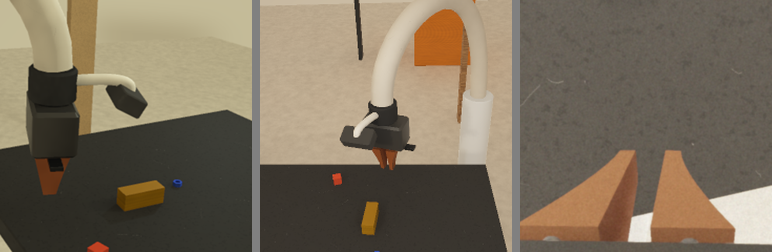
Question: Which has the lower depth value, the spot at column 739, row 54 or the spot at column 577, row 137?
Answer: The spot at column 739, row 54.

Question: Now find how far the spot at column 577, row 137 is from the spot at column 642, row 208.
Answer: About 6.3 centimeters.

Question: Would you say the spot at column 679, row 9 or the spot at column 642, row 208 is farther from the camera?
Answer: The spot at column 642, row 208.

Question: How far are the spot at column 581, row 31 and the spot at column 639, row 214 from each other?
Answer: About 12.0 centimeters.

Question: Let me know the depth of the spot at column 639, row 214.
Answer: About 21.5 centimeters.

